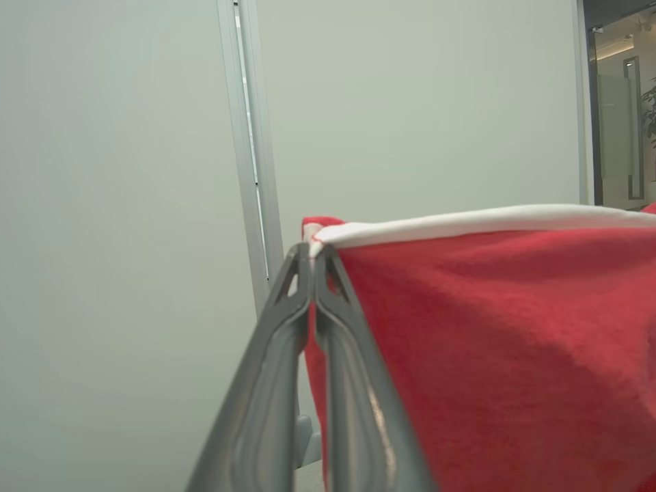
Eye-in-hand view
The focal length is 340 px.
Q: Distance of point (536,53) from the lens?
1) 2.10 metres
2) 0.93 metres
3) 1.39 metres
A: 2
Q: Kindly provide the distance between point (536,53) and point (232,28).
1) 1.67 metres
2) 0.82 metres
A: 2
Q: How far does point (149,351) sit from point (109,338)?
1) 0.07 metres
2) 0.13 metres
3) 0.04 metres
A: 1
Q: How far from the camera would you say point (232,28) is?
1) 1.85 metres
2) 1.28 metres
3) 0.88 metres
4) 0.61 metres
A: 4
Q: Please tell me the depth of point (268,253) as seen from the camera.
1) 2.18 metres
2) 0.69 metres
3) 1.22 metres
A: 2
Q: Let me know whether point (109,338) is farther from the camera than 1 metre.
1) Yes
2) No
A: 2
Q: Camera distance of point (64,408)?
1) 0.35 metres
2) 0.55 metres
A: 2
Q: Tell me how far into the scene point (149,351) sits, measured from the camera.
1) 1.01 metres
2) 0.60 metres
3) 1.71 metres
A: 2
